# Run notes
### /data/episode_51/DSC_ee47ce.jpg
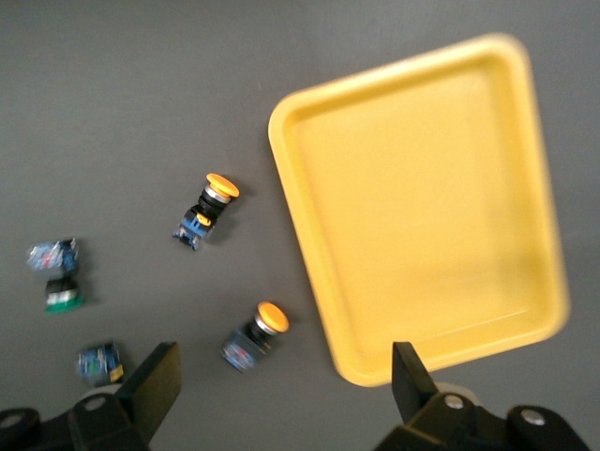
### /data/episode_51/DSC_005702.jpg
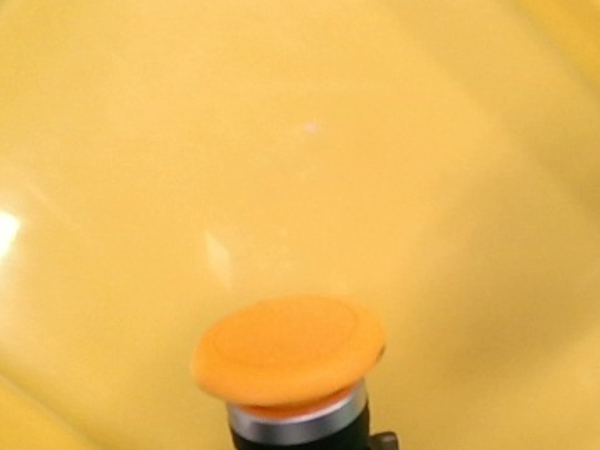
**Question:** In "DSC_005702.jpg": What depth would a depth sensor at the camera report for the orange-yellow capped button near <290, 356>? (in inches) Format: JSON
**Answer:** {"value_in": 5.2}

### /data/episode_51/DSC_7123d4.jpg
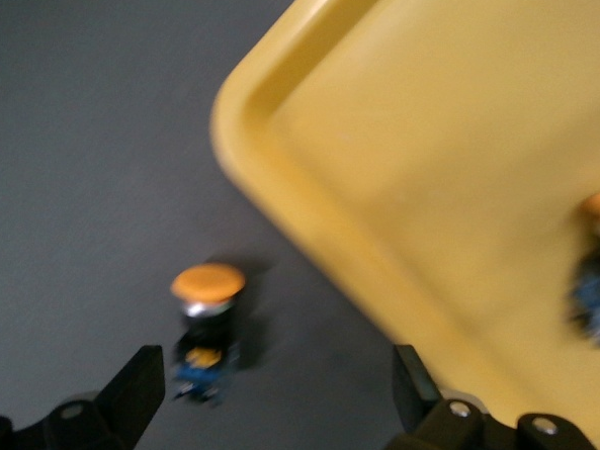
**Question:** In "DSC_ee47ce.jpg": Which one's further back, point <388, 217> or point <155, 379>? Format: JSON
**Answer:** {"value": "point <388, 217>"}

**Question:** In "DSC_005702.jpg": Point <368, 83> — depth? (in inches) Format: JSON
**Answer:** {"value_in": 8.7}

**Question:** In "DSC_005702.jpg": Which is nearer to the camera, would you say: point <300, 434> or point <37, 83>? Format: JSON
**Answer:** {"value": "point <300, 434>"}

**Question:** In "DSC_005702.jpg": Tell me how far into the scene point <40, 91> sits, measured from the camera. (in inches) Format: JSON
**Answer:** {"value_in": 8.8}

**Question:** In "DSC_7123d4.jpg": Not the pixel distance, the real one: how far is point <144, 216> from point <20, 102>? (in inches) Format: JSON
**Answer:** {"value_in": 4.0}

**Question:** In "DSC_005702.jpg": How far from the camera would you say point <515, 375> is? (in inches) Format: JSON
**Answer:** {"value_in": 9.2}

